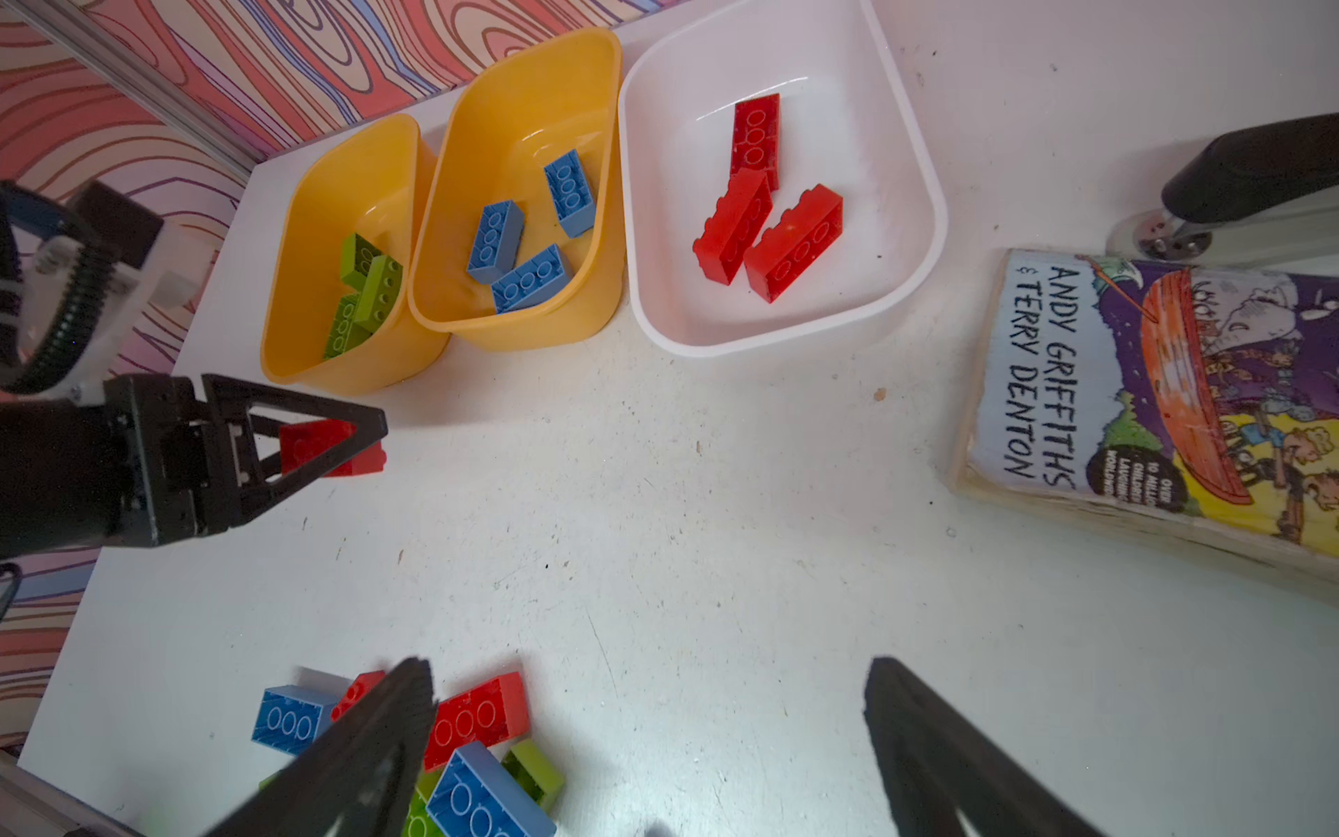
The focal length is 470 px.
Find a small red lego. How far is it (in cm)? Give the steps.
Position in the image: (788, 248)
Opposite edges: (777, 223), (813, 259)
Size in the image = √((813 − 777)² + (259 − 223)²) = 51 px
Real size ≈ 3.3 cm
Distance = focal length × real size ÷ size in the image = 470 × 3.3 ÷ 51 = 30.4 cm
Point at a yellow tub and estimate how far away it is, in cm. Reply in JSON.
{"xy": [537, 109], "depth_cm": 43.1}
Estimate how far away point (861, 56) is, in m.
0.292
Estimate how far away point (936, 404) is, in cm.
25.8
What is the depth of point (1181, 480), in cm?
18.9
